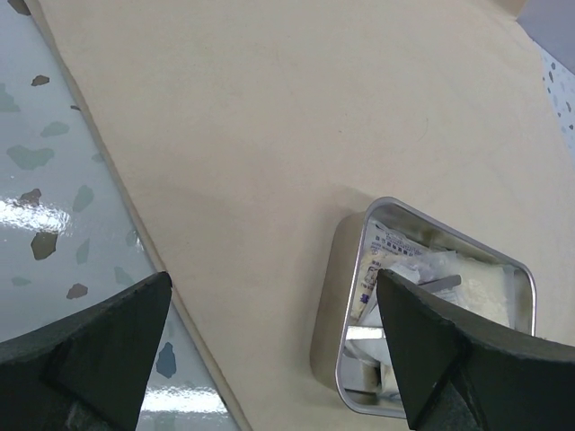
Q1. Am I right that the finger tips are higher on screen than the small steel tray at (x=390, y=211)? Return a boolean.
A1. False

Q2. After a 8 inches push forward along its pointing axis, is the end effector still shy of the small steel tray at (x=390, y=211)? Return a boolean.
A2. False

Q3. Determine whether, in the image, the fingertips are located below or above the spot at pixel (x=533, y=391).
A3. Above

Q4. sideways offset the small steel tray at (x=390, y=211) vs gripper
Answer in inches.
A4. 3.6 inches to the right

